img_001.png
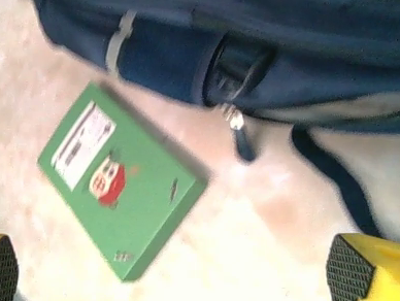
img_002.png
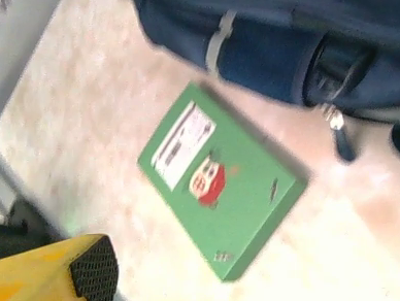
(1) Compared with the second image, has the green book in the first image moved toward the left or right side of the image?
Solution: left
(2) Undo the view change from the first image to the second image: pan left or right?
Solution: right
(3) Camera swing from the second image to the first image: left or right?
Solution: right
